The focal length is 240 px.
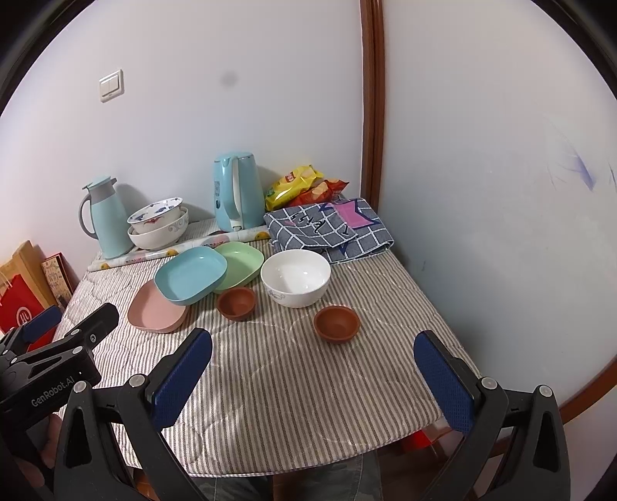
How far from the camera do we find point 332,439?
0.24 metres

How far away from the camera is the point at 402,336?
0.36m

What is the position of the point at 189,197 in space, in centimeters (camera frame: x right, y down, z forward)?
(-39.5, -20.7, 65.9)

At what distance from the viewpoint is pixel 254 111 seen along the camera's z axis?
57.4 cm

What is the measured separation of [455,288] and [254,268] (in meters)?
0.47

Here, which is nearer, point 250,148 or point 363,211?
point 363,211

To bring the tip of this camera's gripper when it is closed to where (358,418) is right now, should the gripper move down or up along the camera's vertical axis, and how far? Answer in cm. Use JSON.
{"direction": "down", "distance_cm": 16.9}

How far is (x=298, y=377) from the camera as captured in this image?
0.31 meters

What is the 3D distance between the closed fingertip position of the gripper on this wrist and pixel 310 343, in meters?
0.25

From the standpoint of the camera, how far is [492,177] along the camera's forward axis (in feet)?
1.07

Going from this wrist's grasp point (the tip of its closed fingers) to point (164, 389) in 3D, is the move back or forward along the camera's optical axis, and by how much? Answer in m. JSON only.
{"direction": "back", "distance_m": 0.066}

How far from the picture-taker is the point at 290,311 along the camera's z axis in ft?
1.36

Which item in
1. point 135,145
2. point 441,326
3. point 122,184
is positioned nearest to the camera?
point 441,326

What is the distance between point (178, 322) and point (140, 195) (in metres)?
0.51

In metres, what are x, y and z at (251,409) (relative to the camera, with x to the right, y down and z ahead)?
(-0.084, 0.198, 0.271)

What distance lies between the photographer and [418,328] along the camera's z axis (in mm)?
377

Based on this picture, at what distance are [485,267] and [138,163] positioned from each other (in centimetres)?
95.5

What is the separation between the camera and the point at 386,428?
0.811 feet

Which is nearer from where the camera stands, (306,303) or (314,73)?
(306,303)

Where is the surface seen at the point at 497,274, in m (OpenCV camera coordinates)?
(0.357, 0.022, 0.360)

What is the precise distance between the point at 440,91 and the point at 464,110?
0.09 metres

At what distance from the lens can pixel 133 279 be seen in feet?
1.56

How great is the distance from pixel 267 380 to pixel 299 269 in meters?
0.22

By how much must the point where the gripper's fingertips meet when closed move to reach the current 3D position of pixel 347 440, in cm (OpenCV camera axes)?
(4.2, 18.9, 10.9)

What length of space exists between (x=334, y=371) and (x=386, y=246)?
0.32 m

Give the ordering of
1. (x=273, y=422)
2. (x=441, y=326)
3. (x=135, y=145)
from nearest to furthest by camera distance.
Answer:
(x=273, y=422)
(x=441, y=326)
(x=135, y=145)

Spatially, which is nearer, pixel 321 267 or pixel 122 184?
pixel 321 267
